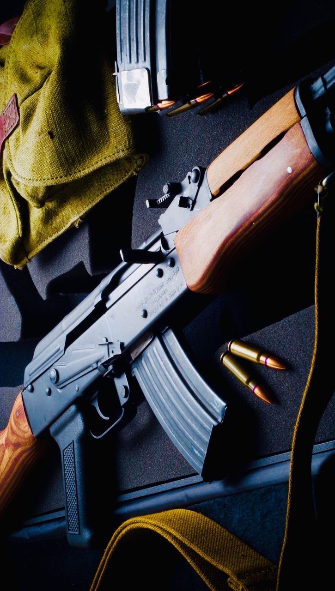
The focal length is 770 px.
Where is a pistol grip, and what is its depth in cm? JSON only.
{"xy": [76, 476], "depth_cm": 70.9}
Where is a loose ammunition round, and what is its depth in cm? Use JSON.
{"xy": [254, 354], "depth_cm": 58.9}
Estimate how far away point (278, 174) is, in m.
0.514
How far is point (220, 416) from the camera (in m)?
0.590
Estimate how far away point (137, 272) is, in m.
0.641
